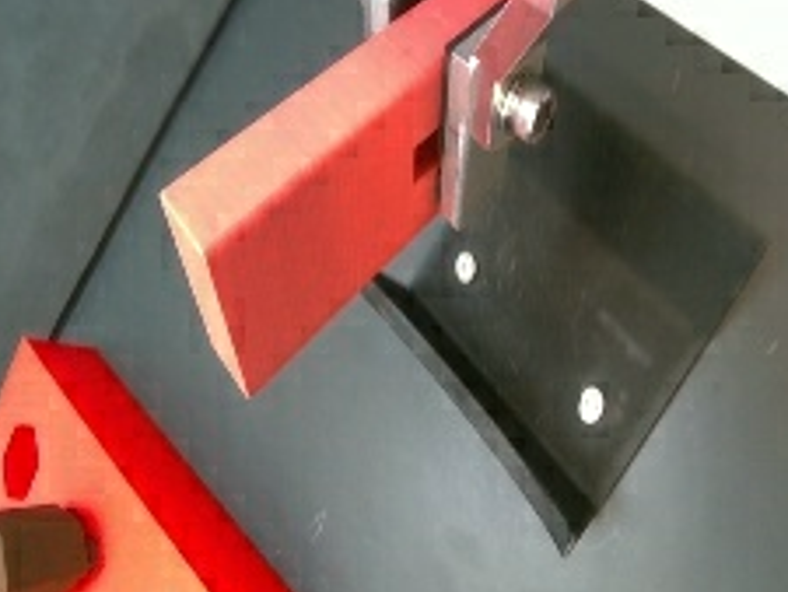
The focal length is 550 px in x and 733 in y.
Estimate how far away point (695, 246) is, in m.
0.22
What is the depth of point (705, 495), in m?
0.22
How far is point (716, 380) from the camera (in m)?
0.23
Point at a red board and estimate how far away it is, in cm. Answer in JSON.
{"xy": [285, 225], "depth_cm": 11.1}
